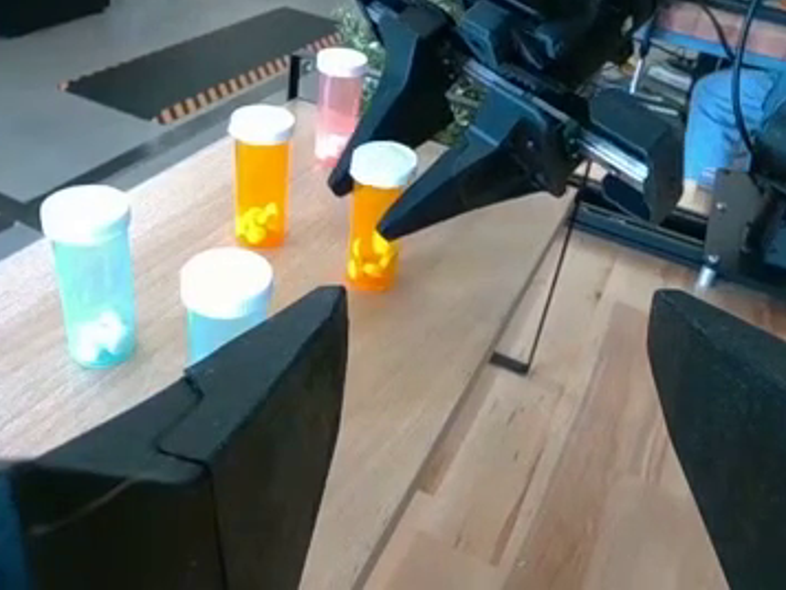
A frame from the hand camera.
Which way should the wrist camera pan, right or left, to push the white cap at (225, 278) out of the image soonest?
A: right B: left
A
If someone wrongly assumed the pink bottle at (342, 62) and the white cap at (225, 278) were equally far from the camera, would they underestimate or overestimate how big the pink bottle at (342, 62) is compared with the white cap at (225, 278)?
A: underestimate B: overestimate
A
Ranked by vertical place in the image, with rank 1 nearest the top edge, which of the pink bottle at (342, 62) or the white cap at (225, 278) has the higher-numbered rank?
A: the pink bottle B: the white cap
B
